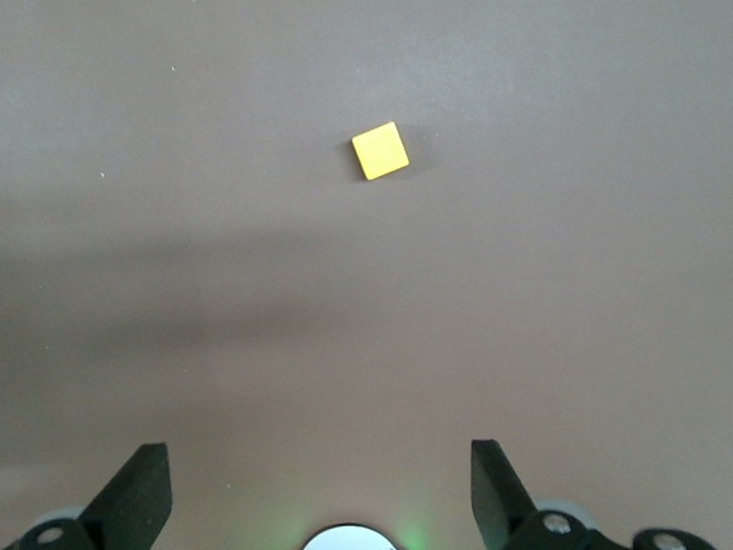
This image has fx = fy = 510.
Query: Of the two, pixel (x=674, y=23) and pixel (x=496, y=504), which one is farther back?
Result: pixel (x=674, y=23)
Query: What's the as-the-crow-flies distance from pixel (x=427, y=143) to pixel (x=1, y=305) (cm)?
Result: 56.7
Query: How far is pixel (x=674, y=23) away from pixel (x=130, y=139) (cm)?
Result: 64.1
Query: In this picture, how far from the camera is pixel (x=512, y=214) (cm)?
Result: 63.0
